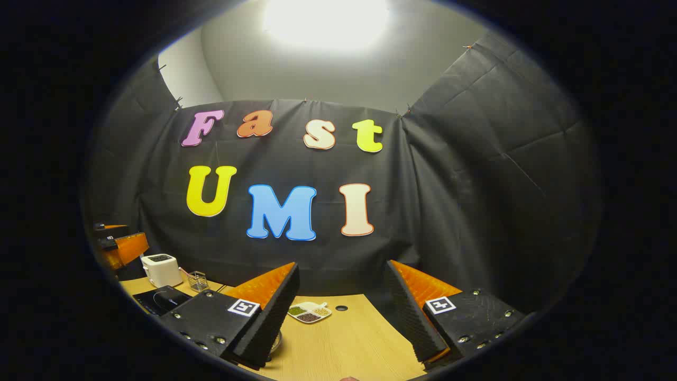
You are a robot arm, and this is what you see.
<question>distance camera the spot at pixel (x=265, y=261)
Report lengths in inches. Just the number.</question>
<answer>27.7</answer>
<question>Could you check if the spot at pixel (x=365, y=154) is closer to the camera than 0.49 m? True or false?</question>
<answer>false</answer>
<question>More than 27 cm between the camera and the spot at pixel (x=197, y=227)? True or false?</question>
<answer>true</answer>
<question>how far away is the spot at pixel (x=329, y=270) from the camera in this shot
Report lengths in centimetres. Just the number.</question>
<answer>73.9</answer>
